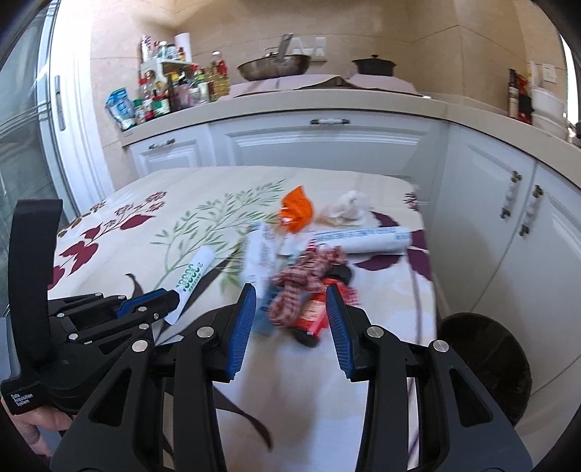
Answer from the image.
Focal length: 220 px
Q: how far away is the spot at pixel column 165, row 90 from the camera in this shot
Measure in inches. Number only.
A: 27.3
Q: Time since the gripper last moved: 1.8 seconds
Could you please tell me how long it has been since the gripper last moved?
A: It has been 1.8 seconds since the gripper last moved.
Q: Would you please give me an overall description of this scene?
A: This is a kitchen with a table covered by a white cloth with a leaf pattern, and a pile of assorted items lies in the middle of it. Dark gripper fingers reach in from the bottom of the view, and another black device is at the left with part of a hand below it. Behind the table are white cabinets and a counter holding bottles, a pan and a black pot.
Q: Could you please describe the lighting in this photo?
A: Bright and fairly even
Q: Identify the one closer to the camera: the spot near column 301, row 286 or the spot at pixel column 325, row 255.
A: spot near column 301, row 286
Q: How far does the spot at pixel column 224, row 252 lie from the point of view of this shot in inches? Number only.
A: 9.9
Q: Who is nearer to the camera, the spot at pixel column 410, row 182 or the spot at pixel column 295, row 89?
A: spot at pixel column 295, row 89
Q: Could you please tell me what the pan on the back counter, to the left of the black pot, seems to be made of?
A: It seems to be made of metal.
